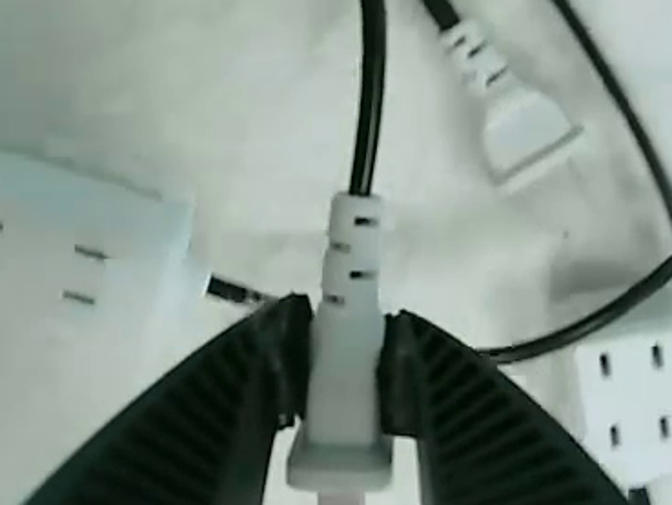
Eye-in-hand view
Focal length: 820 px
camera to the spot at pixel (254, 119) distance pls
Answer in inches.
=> Its depth is about 7.3 inches.
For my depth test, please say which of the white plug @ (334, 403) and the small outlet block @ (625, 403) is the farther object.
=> Looks like the small outlet block.
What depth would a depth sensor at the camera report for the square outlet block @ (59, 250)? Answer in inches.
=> Estimated at 7.8 inches.
